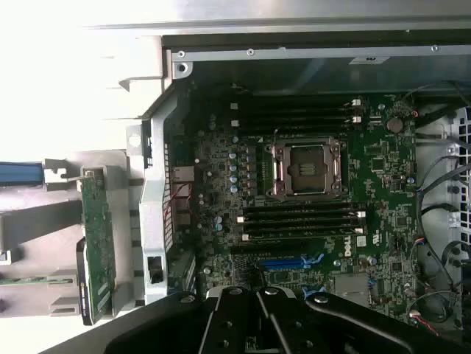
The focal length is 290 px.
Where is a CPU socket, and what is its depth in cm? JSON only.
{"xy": [306, 165], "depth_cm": 36.0}
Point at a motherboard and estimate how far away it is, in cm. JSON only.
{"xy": [296, 198], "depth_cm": 36.0}
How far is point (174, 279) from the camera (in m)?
0.25
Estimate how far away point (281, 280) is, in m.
0.37
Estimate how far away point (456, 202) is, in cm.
37.8
